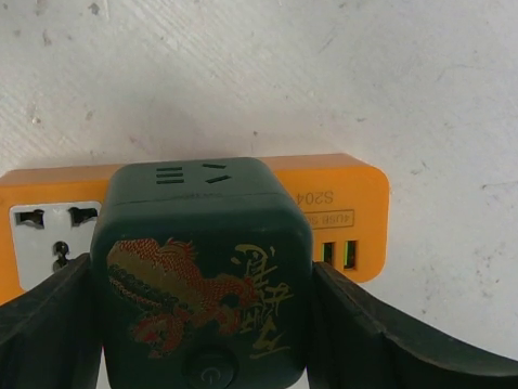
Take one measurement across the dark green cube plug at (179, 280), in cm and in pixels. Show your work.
True span ≈ 5.3 cm
Edges: (96, 286), (310, 273)
Span in pixels = sqrt((310 - 96)^2 + (286 - 273)^2) = 214 px
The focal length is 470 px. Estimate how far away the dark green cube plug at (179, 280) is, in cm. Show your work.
Depth = focal length * true span / span in pixels = 470 * 5.3 / 214 = 11.6 cm
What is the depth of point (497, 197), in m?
0.22
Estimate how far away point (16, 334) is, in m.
0.08
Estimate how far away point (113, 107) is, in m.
0.19
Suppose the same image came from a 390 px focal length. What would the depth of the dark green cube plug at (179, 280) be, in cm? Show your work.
Depth = focal length * true span / span in pixels = 390 * 5.3 / 214 = 9.7 cm
